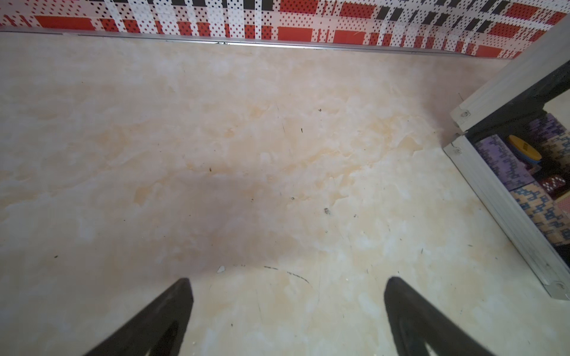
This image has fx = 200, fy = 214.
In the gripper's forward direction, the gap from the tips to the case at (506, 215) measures 14 centimetres.
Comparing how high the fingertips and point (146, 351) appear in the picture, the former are higher.
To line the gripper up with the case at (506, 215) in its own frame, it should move 28 centimetres to the right and 7 centimetres down.
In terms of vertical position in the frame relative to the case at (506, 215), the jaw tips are further down.
